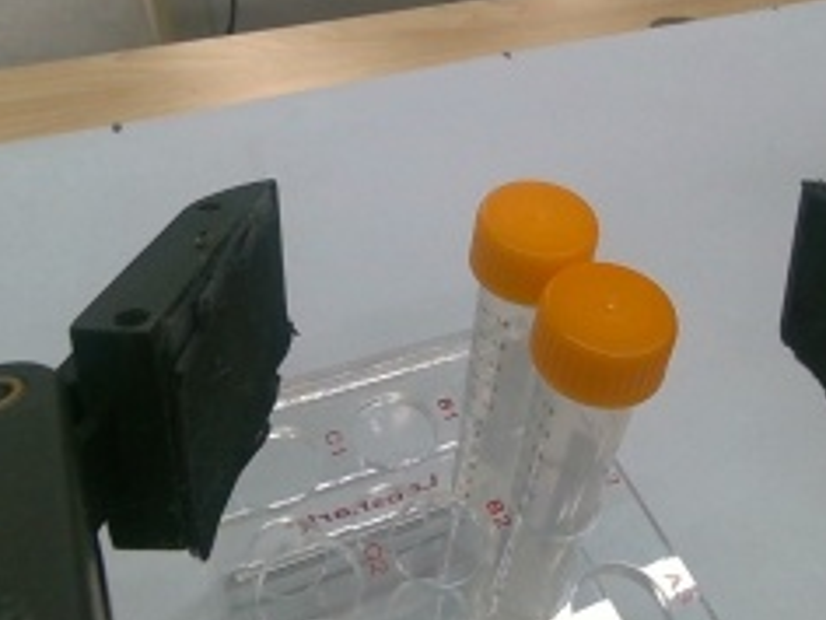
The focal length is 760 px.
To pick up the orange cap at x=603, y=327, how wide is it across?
0.020 m

